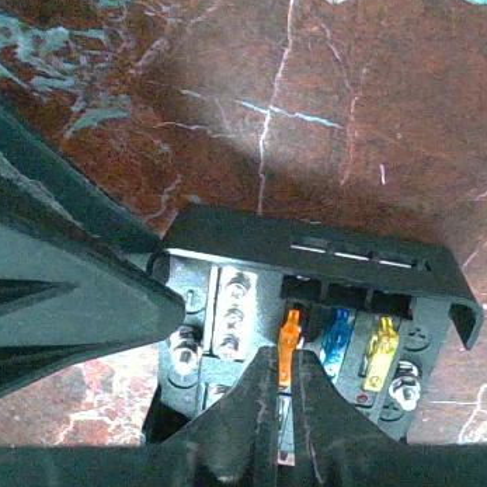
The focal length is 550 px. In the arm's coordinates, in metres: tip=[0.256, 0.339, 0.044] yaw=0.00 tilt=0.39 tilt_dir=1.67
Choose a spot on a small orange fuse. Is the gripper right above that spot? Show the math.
Small orange fuse: at (289, 336)
Spot straight below the gripper: (270, 357)
Error right in the image ≈ 0.005 m
Error up in the image ≈ 0.004 m
Image right, in the arm's axes = (cos(yaw), sin(yaw)) = (cos(0.00), sin(0.00)) = (1.000, 0.000)
Image up, in the arm's axes = (-sin(yaw), cos(yaw)) = (0.000, 1.000)
Move = error right * image right + error up * image up = 0.005 * (1.000, 0.000) + 0.004 * (0.000, 1.000) = (0.005, 0.004) m
Target = tip + move = (0.256, 0.339) + (0.005, 0.004) = (0.261, 0.343) m
Length of the move = sqrt(0.005^2 + 0.004^2) = 0.006 m
Lined up (within 0.02 m)? 0.006 < 0.02, so yes
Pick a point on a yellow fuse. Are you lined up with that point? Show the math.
Yellow fuse: at (386, 341)
Spot straight below the gripper: (270, 357)
Error right in the image ≈ 0.031 m
Error up in the image ≈ 0.004 m
Image right, in the arm's axes = (cos(yaw), sin(yaw)) = (cos(0.00), sin(0.00)) = (1.000, 0.000)
Image up, in the arm's axes = (-sin(yaw), cos(yaw)) = (0.000, 1.000)
Move = error right * image right + error up * image up = 0.031 * (1.000, 0.000) + 0.004 * (0.000, 1.000) = (0.031, 0.004) m
Target = tip + move = (0.256, 0.339) + (0.031, 0.004) = (0.287, 0.343) m
Length of the move = sqrt(0.031^2 + 0.004^2) = 0.031 m
Lined up (within 0.02 m)? 0.031 >= 0.02, so no
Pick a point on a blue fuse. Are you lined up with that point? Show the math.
Blue fuse: at (336, 338)
Spot straight below the gripper: (270, 357)
Error right in the image ≈ 0.018 m
Error up in the image ≈ 0.003 m
Image right, in the arm's axes = (cos(yaw), sin(yaw)) = (cos(0.00), sin(0.00)) = (1.000, 0.000)
Image up, in the arm's axes = (-sin(yaw), cos(yaw)) = (0.000, 1.000)
Move = error right * image right + error up * image up = 0.018 * (1.000, 0.000) + 0.003 * (0.000, 1.000) = (0.018, 0.003) m
Target = tip + move = (0.256, 0.339) + (0.018, 0.003) = (0.274, 0.342) m
Length of the move = sqrt(0.018^2 + 0.003^2) = 0.018 m
Lined up (within 0.02 m)? 0.018 < 0.02, so yes
